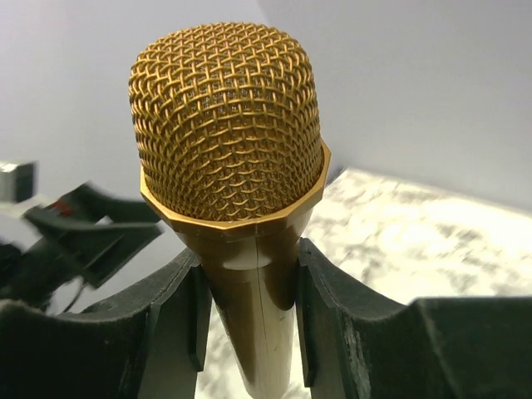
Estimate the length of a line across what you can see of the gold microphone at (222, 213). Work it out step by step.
Physical span ≈ 4.2 cm
Endpoints: (164, 221), (317, 202)
Span in the image = √((317 - 164)² + (221 - 202)²) = 154 px
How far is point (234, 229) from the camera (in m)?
0.083
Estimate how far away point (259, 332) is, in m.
0.127
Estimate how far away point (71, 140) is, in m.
0.630
